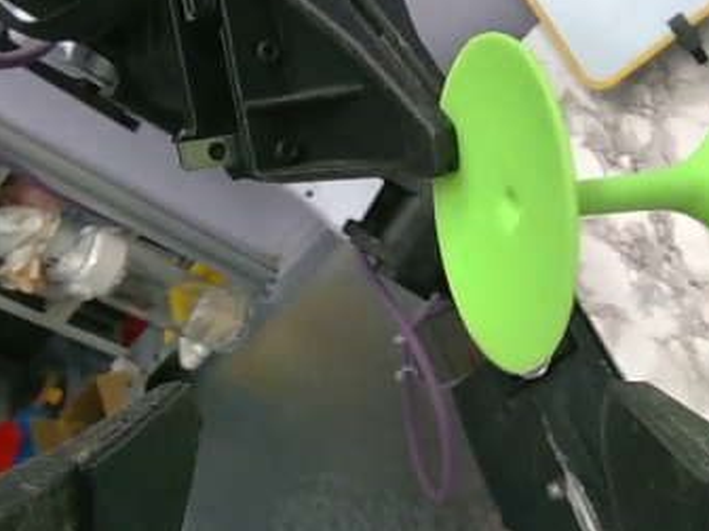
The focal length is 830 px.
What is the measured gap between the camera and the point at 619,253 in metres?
0.59

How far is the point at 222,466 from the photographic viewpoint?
86.9 cm

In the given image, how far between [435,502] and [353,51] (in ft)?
1.55

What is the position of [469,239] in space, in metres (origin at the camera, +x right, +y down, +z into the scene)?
(0.028, -0.006, 0.200)

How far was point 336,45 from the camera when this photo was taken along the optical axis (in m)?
0.23

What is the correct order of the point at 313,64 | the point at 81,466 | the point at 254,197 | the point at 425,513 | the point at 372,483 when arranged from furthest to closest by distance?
the point at 254,197, the point at 372,483, the point at 425,513, the point at 313,64, the point at 81,466

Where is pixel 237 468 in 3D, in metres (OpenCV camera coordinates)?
(-0.116, 0.205, 0.846)

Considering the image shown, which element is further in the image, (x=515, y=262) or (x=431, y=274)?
(x=431, y=274)

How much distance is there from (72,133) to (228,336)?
0.27 meters

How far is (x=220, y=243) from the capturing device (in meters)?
0.92

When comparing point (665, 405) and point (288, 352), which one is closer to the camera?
point (665, 405)

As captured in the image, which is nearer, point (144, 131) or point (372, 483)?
point (372, 483)

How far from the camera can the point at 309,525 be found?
2.363ft

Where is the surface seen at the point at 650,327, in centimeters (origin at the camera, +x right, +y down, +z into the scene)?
(20.1, 4.2, 54.5)

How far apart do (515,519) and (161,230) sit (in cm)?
49.5

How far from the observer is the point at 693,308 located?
52.7cm

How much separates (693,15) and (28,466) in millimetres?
613

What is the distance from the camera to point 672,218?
571 mm

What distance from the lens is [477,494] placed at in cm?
59.4

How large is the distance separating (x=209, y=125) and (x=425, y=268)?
1.048 ft

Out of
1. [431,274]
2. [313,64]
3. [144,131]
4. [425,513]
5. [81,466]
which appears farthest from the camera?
[144,131]

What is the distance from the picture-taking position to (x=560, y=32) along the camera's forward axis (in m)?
0.66

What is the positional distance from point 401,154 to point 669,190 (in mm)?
67
